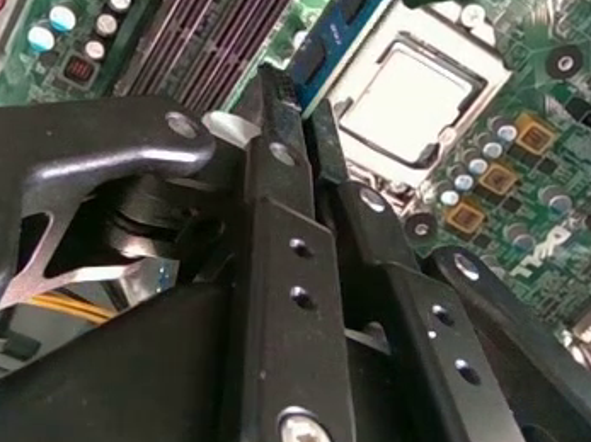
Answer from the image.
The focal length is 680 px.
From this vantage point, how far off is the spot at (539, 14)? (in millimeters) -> 210 millimeters.
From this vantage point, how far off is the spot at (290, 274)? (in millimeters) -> 91 millimeters.
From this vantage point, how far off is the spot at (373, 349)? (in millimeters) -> 98 millimeters.
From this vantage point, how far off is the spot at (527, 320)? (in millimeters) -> 119 millimeters.
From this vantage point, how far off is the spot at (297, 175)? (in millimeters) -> 125 millimeters.
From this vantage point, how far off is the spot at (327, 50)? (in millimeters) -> 159 millimeters.
